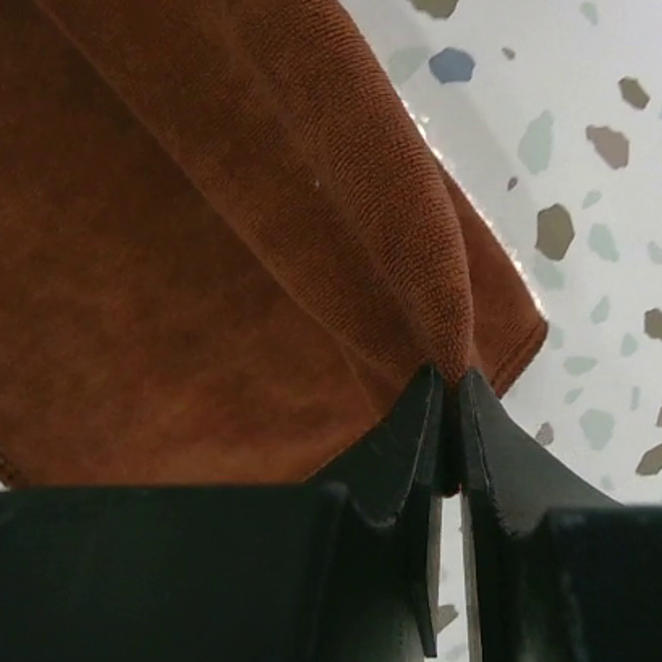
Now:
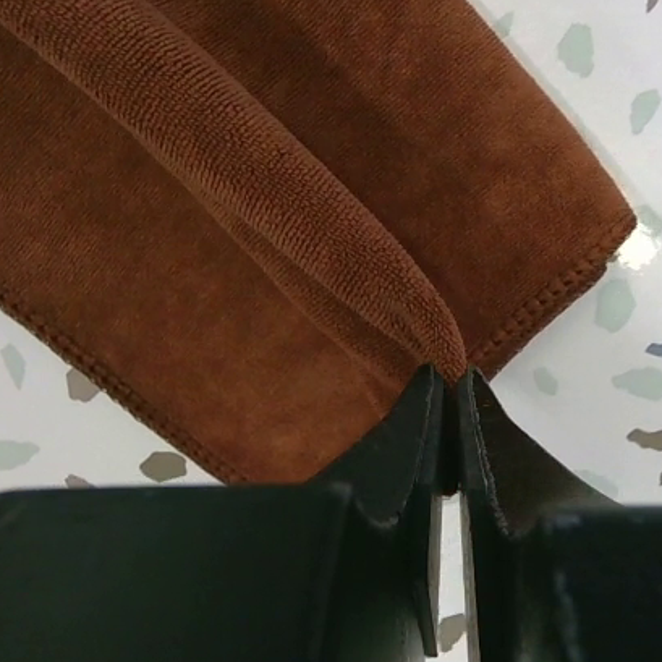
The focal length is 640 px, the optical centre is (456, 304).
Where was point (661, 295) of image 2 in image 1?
hidden
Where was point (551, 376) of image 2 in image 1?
hidden
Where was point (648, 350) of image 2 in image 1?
hidden
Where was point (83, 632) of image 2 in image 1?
on the gripper
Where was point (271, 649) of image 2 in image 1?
on the gripper
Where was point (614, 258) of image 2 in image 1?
hidden
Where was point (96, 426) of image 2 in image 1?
out of view
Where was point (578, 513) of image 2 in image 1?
on the gripper
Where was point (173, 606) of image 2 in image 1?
on the gripper
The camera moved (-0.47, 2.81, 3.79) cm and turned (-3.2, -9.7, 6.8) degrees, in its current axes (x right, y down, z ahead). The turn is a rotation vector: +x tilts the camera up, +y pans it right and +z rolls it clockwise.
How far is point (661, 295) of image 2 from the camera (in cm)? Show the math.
Same point in image 1: hidden, so can't triangulate
Depth ≈ 21.4 cm
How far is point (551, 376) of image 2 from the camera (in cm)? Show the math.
Same point in image 1: hidden, so can't triangulate
Depth ≈ 22.1 cm
